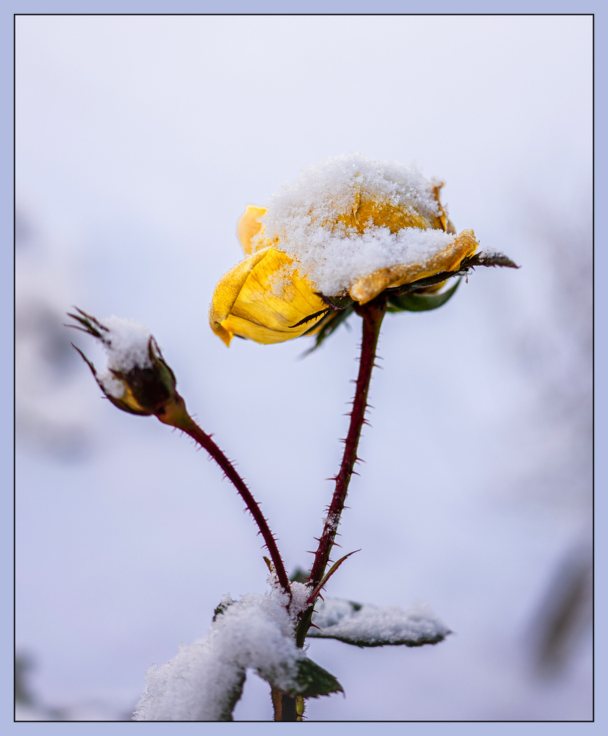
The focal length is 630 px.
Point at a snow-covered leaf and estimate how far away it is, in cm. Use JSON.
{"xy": [376, 625], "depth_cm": 15.2}
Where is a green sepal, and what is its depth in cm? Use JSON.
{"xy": [419, 300], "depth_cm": 15.0}
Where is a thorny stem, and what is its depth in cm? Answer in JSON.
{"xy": [353, 435], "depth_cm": 12.9}
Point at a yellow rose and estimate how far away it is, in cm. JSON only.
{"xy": [333, 247], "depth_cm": 12.0}
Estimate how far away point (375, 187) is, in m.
0.128
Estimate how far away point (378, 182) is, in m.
0.128
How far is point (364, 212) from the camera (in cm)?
12.6
